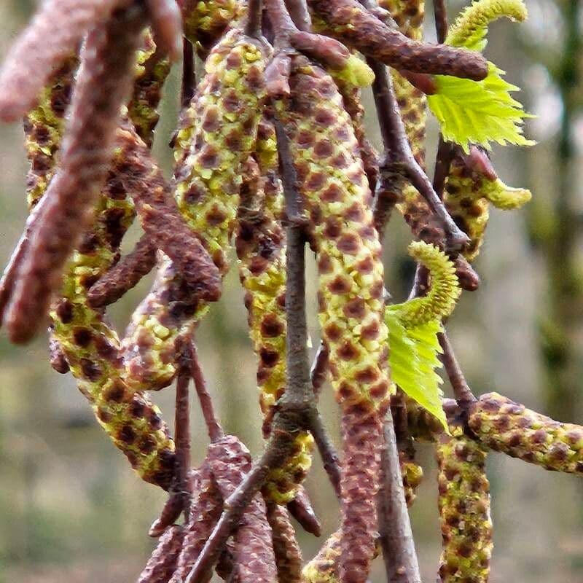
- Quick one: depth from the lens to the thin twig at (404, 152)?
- 21.7 centimetres
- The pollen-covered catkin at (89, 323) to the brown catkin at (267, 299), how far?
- 2.3 centimetres
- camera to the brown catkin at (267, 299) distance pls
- 20.1 centimetres
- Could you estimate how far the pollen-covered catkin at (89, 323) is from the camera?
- 20.2 centimetres
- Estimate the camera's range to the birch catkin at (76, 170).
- 13.9 centimetres
